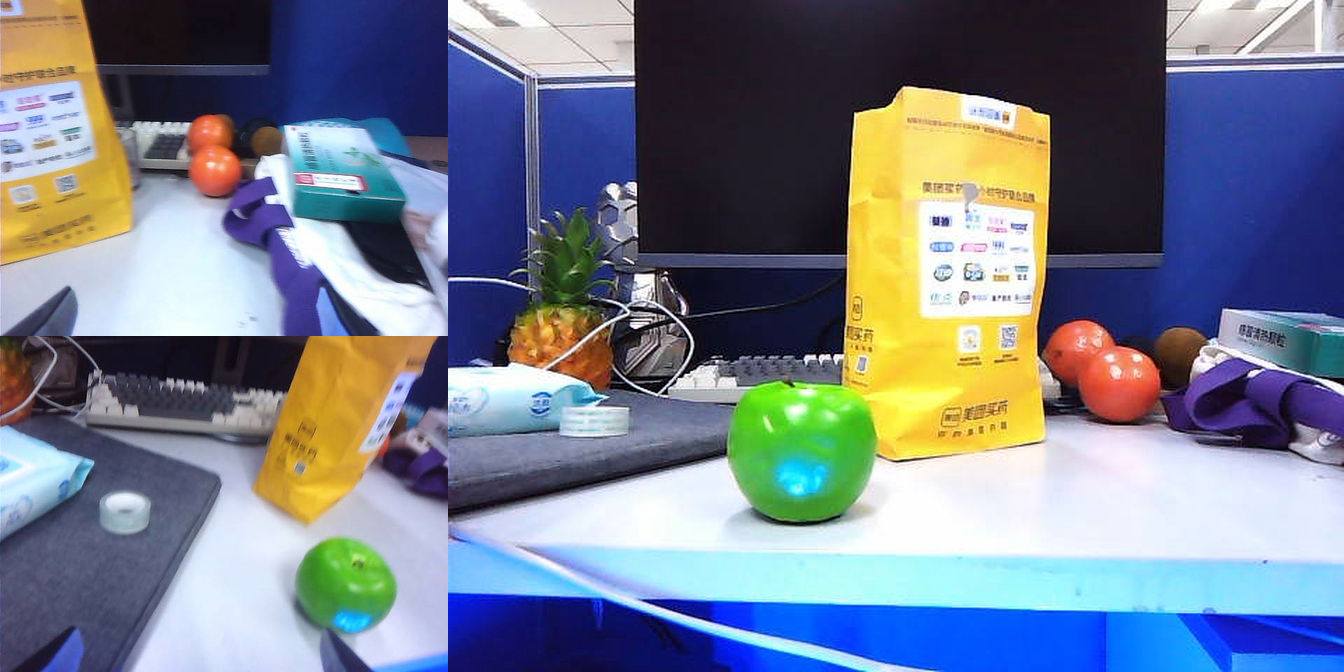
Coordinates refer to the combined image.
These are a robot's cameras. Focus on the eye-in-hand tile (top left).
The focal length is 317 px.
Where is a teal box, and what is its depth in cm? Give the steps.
Location: (339, 172)
Edges: (292, 173), (390, 171)
Span in the image = √((390 - 292)² + (173 - 171)²) = 98 px
Real span ≈ 10.8 cm
Distance = focal length · real span / span in the image = 317 · 10.8 / 98 = 34.9 cm
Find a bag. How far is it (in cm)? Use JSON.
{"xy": [57, 132], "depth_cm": 31.7}
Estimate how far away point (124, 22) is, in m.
0.493
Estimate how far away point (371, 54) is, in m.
0.582
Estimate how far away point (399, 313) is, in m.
0.246
